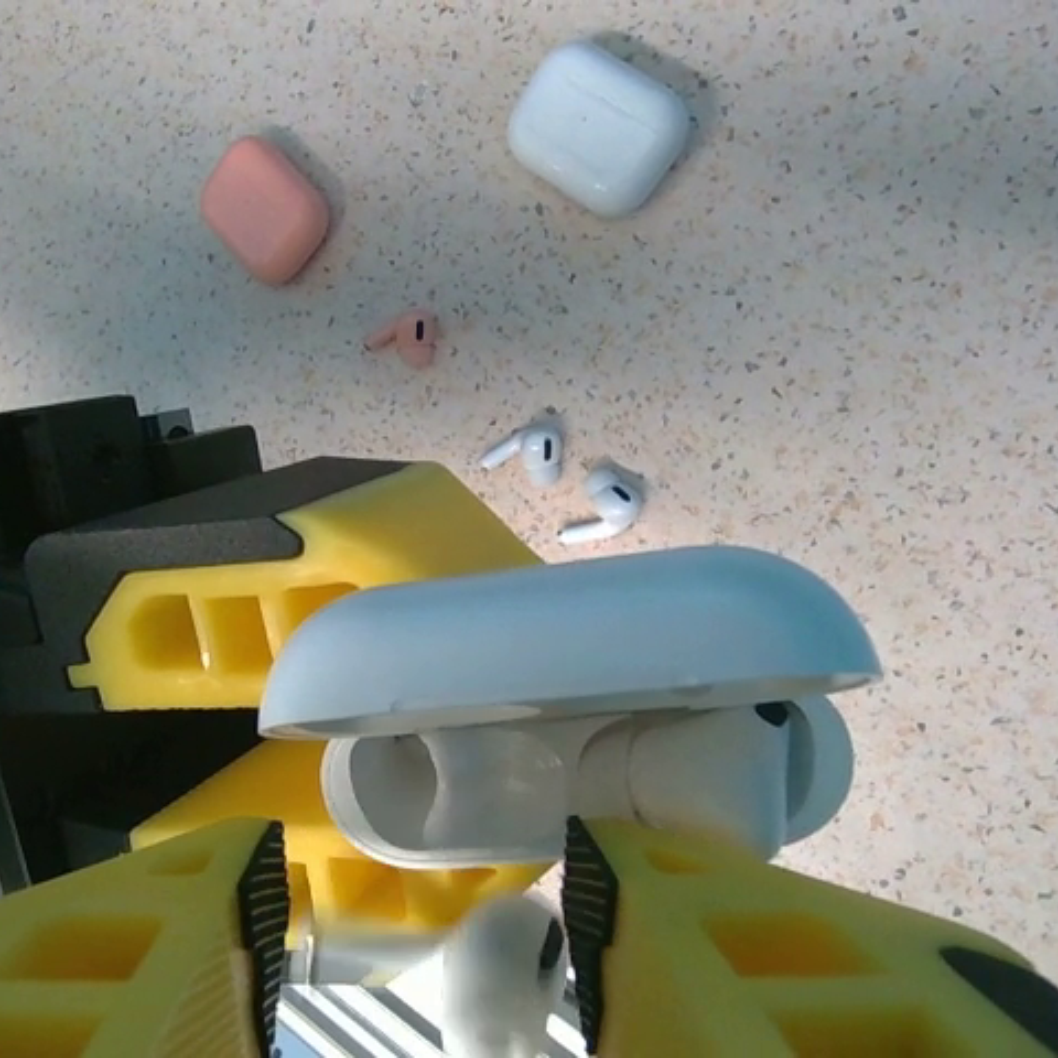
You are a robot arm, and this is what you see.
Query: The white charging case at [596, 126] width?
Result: About 2.3 in across.
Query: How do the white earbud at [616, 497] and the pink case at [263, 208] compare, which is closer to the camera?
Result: Pretty sure it's the white earbud.
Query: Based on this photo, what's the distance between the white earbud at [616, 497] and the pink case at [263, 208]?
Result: Approximately 7.3 in.
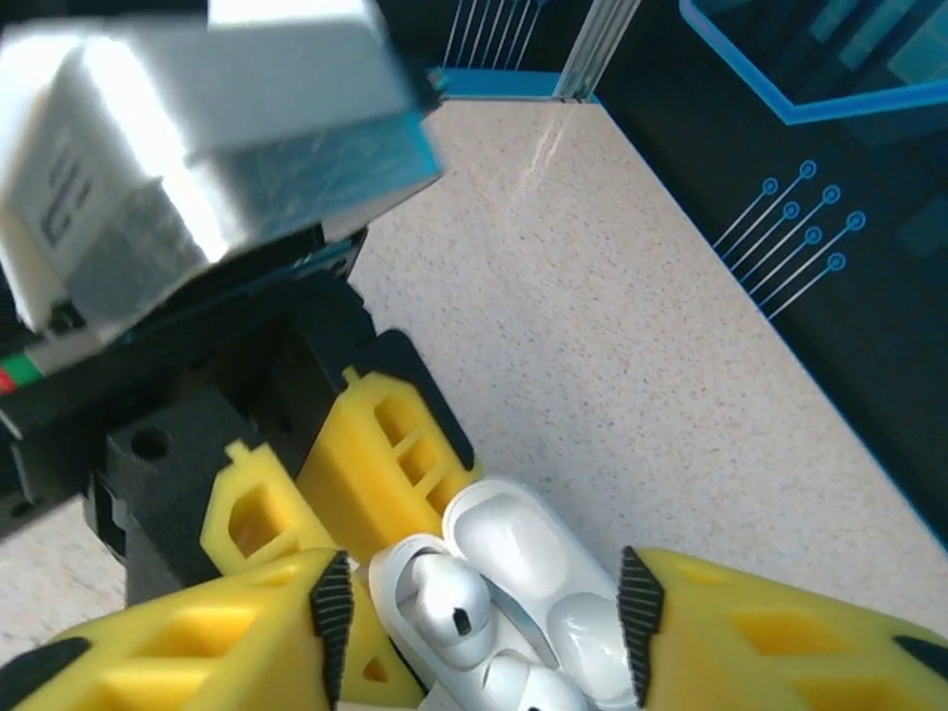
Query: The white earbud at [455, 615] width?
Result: About 0.6 in across.
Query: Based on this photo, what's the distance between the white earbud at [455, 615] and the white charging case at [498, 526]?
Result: Approximately 0.8 in.
